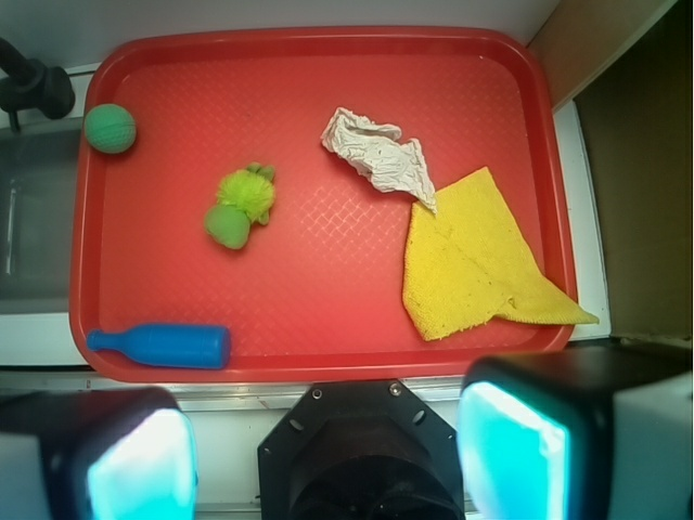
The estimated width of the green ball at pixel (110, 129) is 4 centimetres.
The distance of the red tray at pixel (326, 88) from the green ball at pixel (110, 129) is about 18 centimetres.
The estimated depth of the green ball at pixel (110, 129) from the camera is 27 centimetres.
